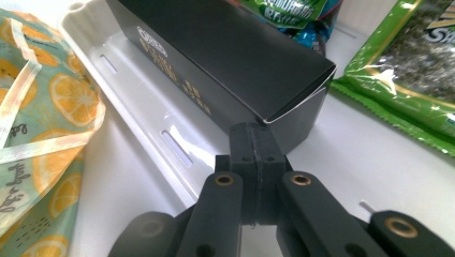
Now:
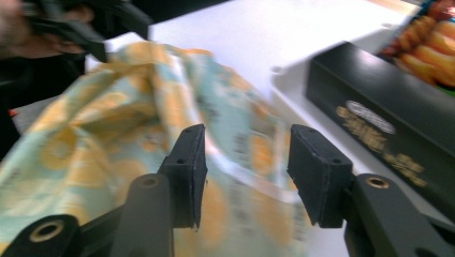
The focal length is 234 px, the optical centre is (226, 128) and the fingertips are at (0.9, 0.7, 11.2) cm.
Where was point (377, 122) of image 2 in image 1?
[156, 46]
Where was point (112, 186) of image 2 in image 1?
out of view
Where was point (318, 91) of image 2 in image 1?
[123, 26]
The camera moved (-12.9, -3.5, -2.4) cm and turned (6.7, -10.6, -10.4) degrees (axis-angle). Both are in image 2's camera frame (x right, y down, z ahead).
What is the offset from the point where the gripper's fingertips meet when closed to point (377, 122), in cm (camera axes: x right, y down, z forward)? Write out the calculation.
Same point in image 1: (156, 46)
Lens distortion: small
Without the rotation = (156, 46) rotated by (-6.7, 10.6, 10.4) degrees = (215, 71)
Disparity in x = 215 - 377 = -162 px
Pixels from centre = 215 - 226 = -11 px
Depth = (focal length · move right - pixels from centre · move ahead) / disparity = (234 · (-12.9) - (-11) · (-2.4)) / (-162) = (-3018.6 - 26.4) / (-162) = -3045 / (-162) = 18.8 cm
Right of the camera = (x - centre x) · depth / focal length = (377 - 226) · 18.8 / 234 = 12.1 cm
Down from the camera = (y - centre y) · depth / focal length = (122 - 128) · 18.8 / 234 = -0.5 cm
From the fingertips = (right, down, depth) - fingertips = (12.1, -0.5, 18.8) - (0.9, 0.7, 11.2) = (11.2, -1.2, 7.6) cm
Between the fingers? no
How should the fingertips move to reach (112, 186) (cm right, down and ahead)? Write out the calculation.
Same point in image 1: out of view, so can't triangulate
Depth ≈ 21.4 cm
Right of the camera ≈ -10.6 cm
Down from the camera ≈ 5.4 cm
From the fingertips = (right, down, depth) - fingertips = (-10.6, 5.4, 21.4) - (0.9, 0.7, 11.2) = (-11.5, 4.7, 10.2) cm
Between the fingers? no
